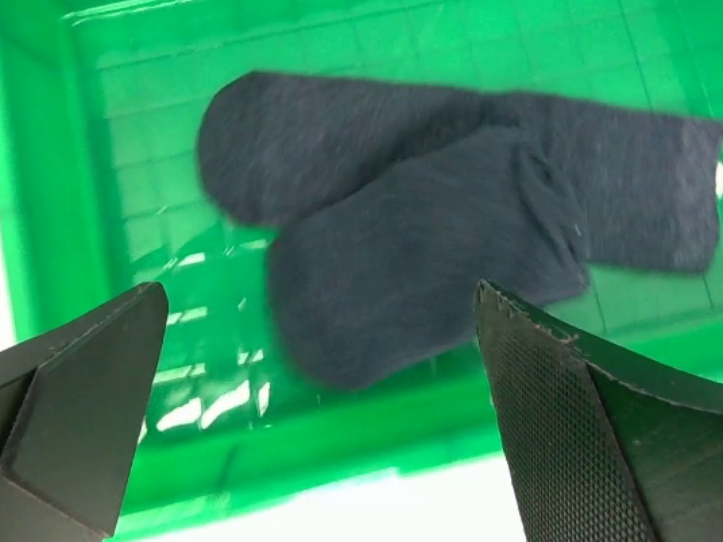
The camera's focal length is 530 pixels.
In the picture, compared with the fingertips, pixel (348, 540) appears lower.
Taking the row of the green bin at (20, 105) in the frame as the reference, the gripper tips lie below it.
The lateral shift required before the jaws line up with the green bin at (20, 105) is 117 mm left.
